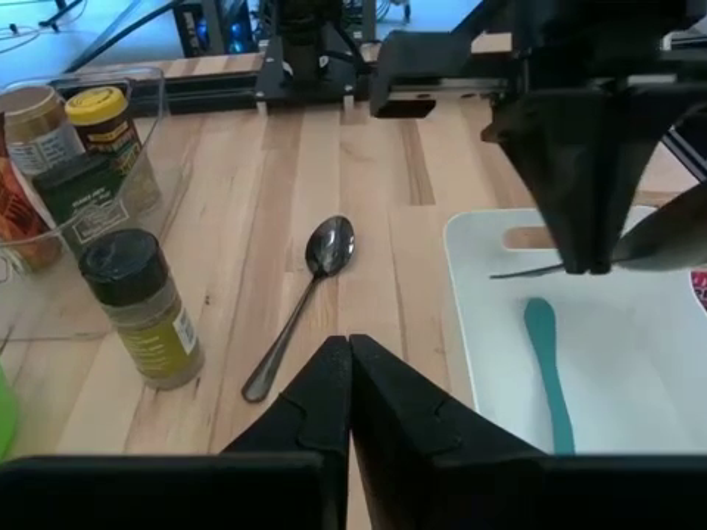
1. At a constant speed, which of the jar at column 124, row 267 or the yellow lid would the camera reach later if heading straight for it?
the yellow lid
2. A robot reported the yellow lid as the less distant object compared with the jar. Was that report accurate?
no
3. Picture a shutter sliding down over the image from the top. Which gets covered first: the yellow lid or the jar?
the yellow lid
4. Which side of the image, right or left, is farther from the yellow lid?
right
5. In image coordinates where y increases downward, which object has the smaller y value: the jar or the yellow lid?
the yellow lid
